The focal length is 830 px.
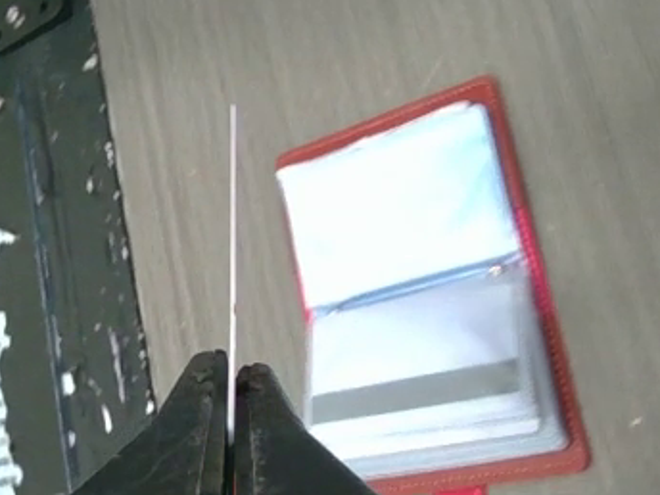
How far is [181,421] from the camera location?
0.110 metres

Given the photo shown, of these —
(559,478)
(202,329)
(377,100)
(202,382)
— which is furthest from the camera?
(202,329)

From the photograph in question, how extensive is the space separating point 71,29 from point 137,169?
10.2cm

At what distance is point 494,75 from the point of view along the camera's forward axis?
0.349m

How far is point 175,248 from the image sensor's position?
1.355 feet

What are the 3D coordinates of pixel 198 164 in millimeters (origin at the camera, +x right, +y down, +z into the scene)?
(-67, -42, 414)

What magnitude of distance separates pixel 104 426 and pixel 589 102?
0.276m

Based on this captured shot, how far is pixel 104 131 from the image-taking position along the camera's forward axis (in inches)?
17.58

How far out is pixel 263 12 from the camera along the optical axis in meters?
0.409

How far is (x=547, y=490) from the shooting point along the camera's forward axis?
0.314 meters

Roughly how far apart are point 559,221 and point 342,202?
8.9 centimetres

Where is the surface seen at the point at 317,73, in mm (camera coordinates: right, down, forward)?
(-7, -80, 388)

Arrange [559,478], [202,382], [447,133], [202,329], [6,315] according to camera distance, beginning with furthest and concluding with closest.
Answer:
1. [6,315]
2. [202,329]
3. [447,133]
4. [559,478]
5. [202,382]

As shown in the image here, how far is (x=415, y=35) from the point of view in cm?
36.8

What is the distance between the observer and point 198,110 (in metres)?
0.418

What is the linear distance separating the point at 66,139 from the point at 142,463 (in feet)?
1.302

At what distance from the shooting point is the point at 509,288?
318mm

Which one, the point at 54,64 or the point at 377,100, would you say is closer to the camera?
the point at 377,100

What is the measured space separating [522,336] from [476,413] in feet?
0.107

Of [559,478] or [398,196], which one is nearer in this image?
[559,478]

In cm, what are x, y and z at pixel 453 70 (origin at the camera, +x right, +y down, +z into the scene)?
(5.1, -7.4, 35.7)

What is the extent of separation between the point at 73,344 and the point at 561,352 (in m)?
0.252

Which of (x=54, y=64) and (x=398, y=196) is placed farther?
(x=54, y=64)
